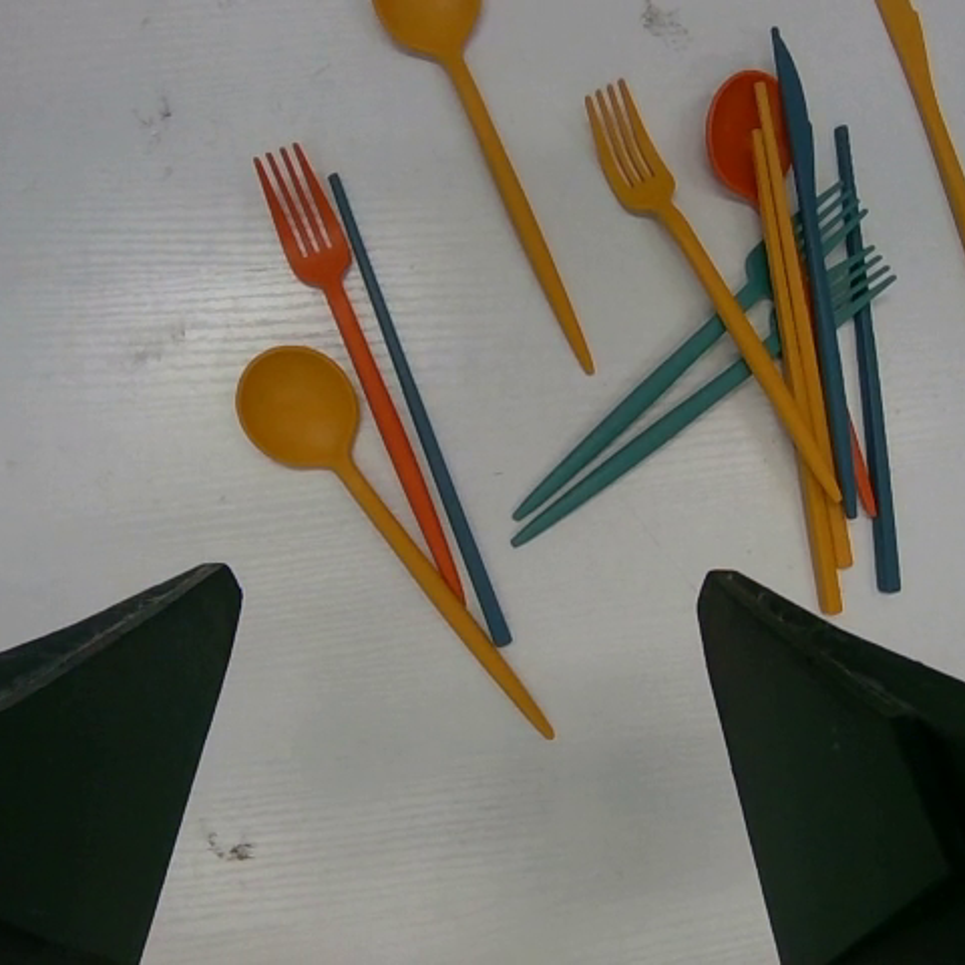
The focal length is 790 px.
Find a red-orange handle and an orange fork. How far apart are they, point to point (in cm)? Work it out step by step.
Red-orange handle: at (395, 437), depth ≈ 28.9 cm
Orange fork: at (310, 232), depth ≈ 28.7 cm
Difference in the image plane ≈ 8.1 cm
Depth difference = 28.9 - 28.7 = 0.2 cm
Straight-line distance = √(difference in the image plane² + depth difference²) = √(8.1² + 0.2²) = 8.1 cm
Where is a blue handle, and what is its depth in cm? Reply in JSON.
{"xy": [471, 553], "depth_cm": 29.4}
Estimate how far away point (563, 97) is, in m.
0.300
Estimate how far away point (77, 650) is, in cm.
10.0
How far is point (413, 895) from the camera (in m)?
0.293
